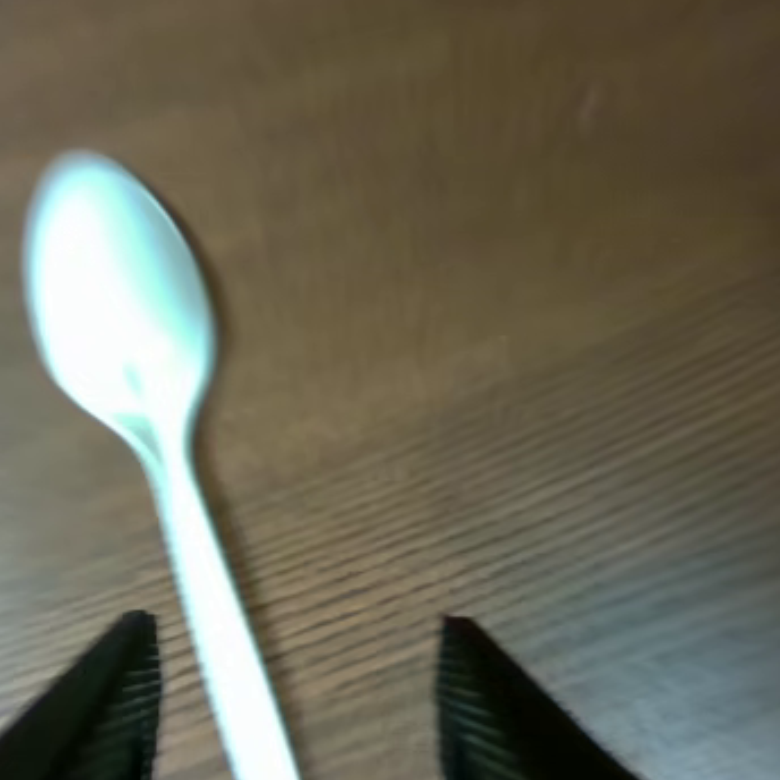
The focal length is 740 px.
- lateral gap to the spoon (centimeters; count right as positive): -4.0
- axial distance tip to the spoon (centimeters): 8.3
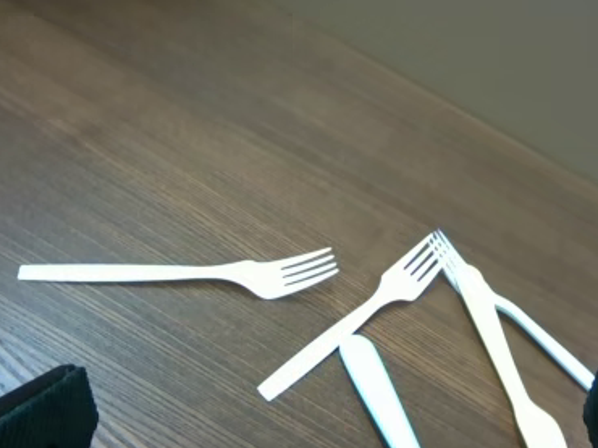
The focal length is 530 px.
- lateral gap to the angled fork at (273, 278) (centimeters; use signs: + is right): -4.3
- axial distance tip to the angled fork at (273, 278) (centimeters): 19.5
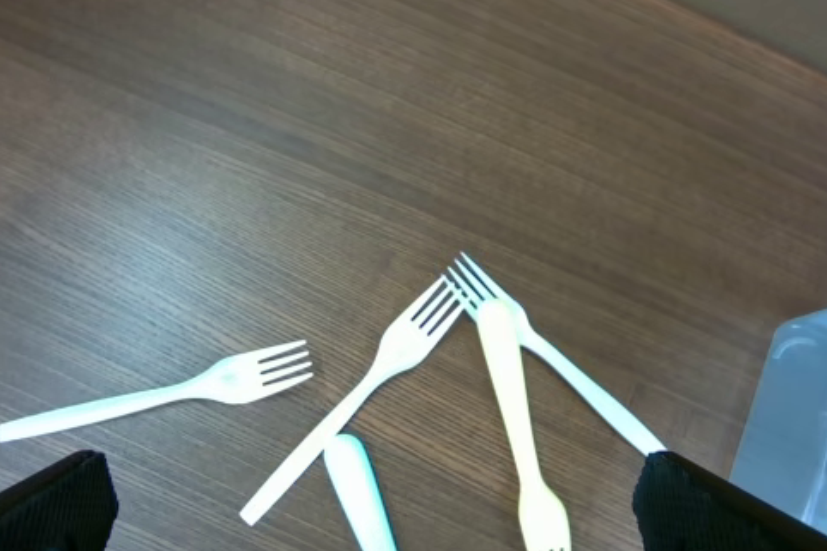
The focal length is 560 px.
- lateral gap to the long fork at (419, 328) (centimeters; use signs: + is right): 2.3
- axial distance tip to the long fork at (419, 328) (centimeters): 21.1
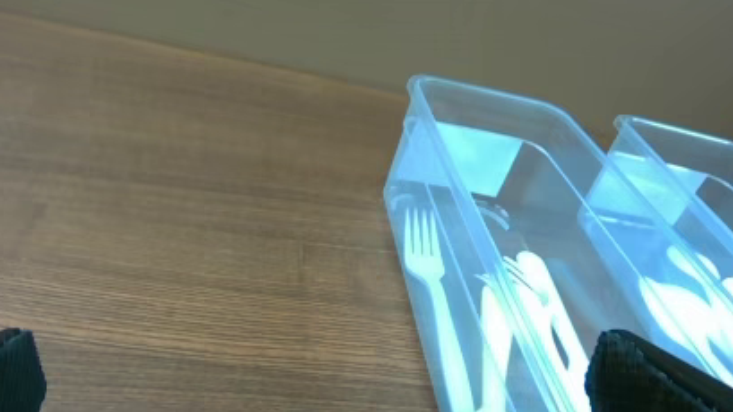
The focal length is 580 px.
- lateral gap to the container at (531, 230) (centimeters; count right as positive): 17.5
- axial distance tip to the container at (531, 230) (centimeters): 33.4
